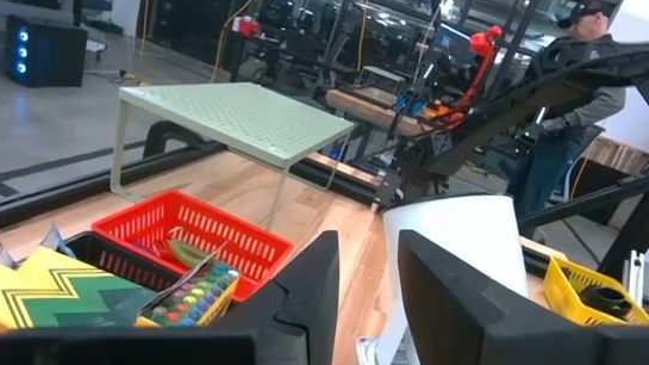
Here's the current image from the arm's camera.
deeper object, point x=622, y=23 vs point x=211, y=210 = point x=622, y=23
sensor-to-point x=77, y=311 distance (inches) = 9.0
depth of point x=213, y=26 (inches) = 189.4
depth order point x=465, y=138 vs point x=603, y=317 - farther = point x=465, y=138
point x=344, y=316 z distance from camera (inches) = 16.5
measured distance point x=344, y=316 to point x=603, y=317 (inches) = 13.3
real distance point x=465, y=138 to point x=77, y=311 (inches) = 21.5
